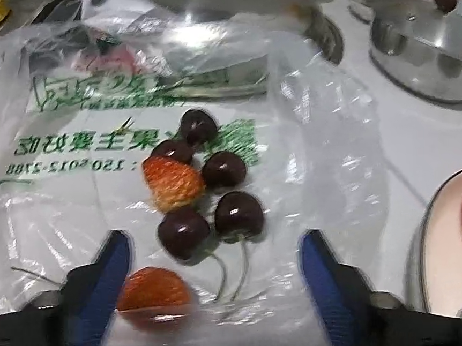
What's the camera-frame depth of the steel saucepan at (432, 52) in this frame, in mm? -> That's 248 mm.
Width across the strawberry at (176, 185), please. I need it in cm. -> 2.8 cm wide.
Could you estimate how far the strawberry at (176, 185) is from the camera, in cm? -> 18.0 cm from the camera.
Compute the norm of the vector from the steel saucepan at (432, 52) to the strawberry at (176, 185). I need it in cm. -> I'd say 25.7 cm.
